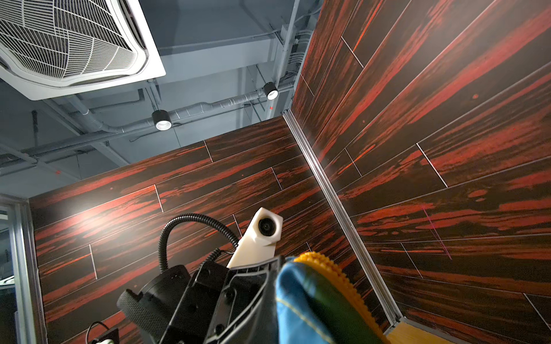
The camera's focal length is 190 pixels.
depth of the point at (62, 78)
The range from the camera to the point at (62, 78) is 1.396m.
depth of the point at (439, 172)
The range from the camera to the point at (439, 172) is 0.441m.
depth of the point at (257, 296)
The range from the camera to the point at (257, 296) is 0.083m.
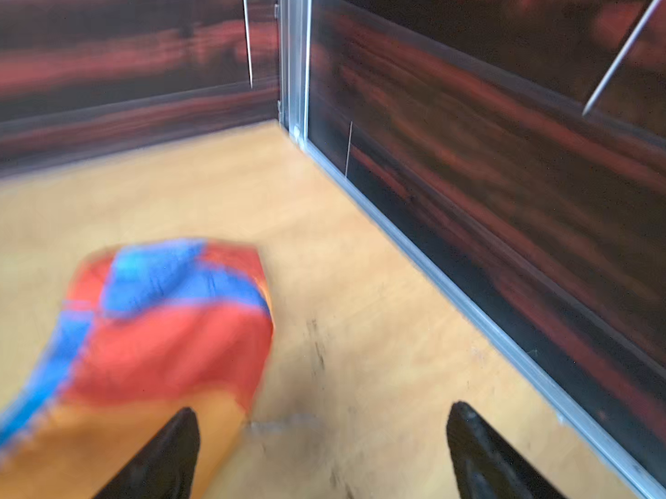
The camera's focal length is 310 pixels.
depth of the point at (263, 7)
The range from the camera to the point at (263, 7) is 0.384m.
depth of the point at (56, 284)
The range from the camera to the point at (56, 284) is 0.239m.
depth of the point at (575, 81)
The range from the camera to the point at (575, 81) is 0.195m.
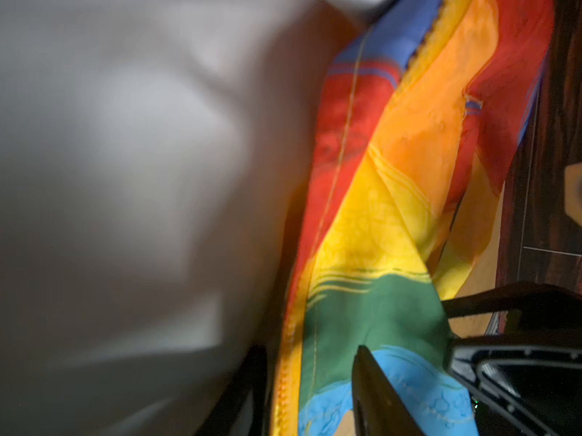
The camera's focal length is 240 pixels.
depth of the point at (18, 37)
The range from the camera to the point at (18, 37) is 0.042m.
depth of the point at (135, 417)
The range from the camera to the point at (135, 417) is 0.068m.
depth of the point at (378, 327)
The range from the camera to the point at (378, 327) is 0.108m.
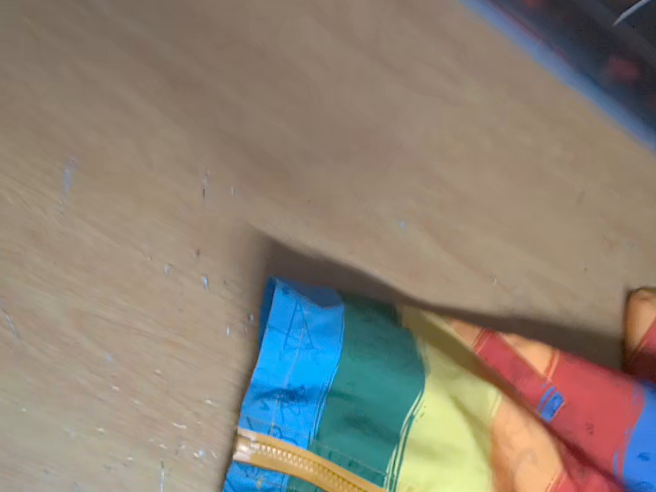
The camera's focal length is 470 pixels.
depth of the point at (372, 53)
The range from the camera to the point at (372, 53) is 0.392m.
depth of the point at (498, 379)
The range from the camera to the point at (498, 379) is 0.332m.
depth of the point at (302, 231)
The range from the camera to the point at (302, 231) is 0.334m.
